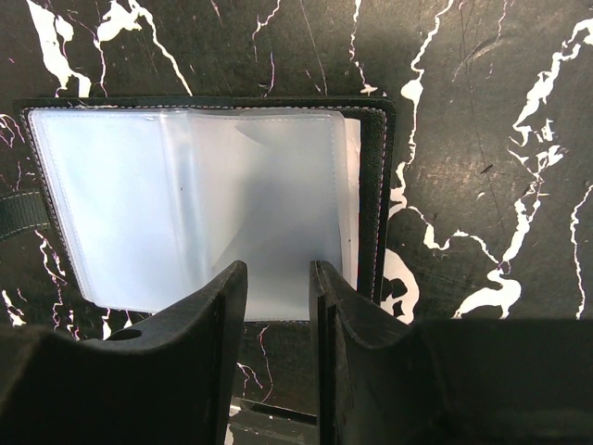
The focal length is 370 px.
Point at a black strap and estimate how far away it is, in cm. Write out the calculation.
Pixel: (23, 212)
Edges: (14, 193), (24, 230)
Span in pixels = sqrt((24 - 14)^2 + (230 - 193)^2) = 38 px
Real span ≈ 1.9 cm
Distance = focal length * real span / span in pixels = 370 * 1.9 / 38 = 18.5 cm
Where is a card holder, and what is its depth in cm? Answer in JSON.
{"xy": [170, 189], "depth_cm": 15.0}
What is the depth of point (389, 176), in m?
0.14
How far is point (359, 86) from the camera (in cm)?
12.9
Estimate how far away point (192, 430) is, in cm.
7.0
